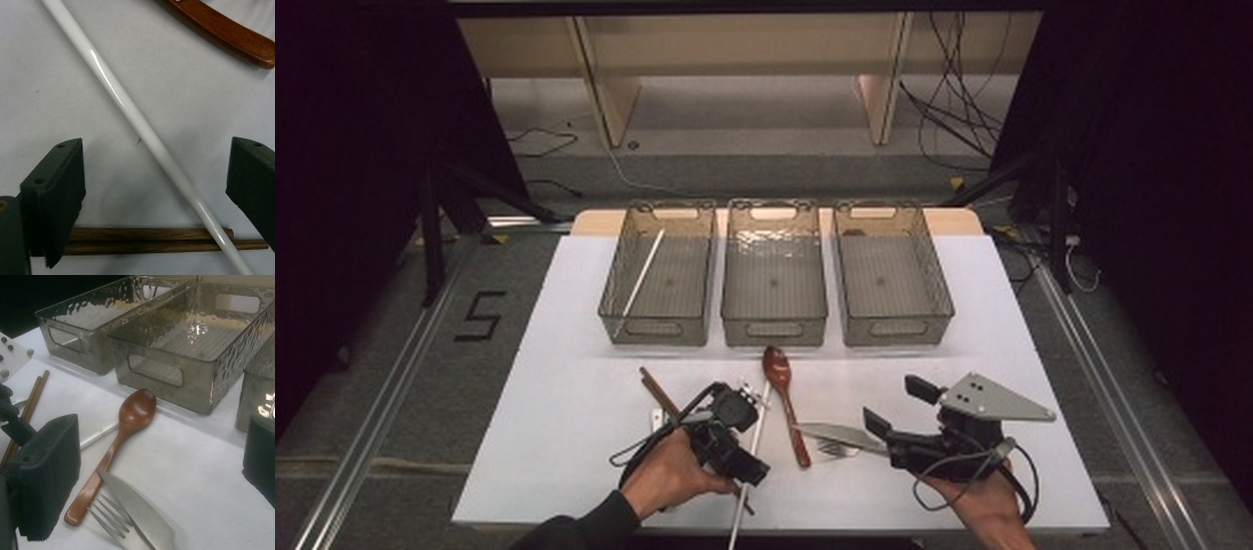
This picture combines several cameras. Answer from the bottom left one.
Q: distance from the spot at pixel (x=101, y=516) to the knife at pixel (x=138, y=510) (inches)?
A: 1.4 in.
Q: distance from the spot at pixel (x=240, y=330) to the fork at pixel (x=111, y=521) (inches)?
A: 16.0 in.
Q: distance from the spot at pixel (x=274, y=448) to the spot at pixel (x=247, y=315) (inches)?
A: 17.3 in.
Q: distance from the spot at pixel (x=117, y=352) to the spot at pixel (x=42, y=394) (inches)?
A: 5.3 in.
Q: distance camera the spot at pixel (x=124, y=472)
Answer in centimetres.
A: 25.8 cm.
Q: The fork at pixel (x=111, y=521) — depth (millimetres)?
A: 219 mm.
